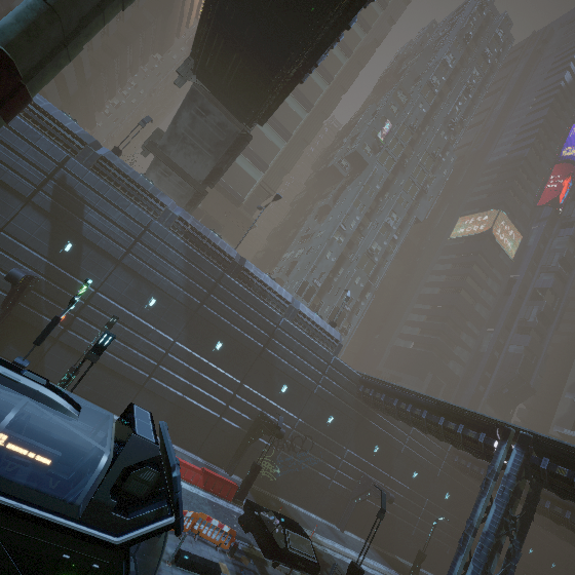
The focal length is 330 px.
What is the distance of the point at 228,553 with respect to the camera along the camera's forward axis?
1398 centimetres

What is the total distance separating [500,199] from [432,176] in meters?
19.0

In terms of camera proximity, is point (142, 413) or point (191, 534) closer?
point (142, 413)

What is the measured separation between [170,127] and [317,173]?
38627mm

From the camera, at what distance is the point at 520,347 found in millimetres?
57839

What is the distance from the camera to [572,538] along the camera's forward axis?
35.9 meters

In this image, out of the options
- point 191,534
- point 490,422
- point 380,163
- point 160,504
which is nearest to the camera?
point 160,504

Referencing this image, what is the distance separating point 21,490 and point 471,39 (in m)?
83.3

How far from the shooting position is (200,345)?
23574mm

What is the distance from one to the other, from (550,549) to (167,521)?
195 feet

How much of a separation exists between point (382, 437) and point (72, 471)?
29342 millimetres

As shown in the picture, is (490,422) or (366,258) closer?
(490,422)

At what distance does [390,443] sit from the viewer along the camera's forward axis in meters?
31.3

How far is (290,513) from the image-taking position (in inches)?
944

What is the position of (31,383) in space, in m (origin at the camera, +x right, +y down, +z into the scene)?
(-4.75, 1.78, 5.89)

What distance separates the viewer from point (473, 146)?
3093 inches

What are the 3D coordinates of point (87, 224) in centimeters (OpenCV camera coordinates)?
(-1264, -398, 2033)

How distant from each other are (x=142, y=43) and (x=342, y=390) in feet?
199

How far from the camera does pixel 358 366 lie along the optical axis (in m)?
61.9

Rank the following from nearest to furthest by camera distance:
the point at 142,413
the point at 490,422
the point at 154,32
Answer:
the point at 142,413
the point at 490,422
the point at 154,32

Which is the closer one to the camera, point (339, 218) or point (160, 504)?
point (160, 504)

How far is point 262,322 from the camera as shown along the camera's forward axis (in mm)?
25540

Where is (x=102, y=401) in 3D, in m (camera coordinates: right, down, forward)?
(-11.98, 7.40, 20.68)
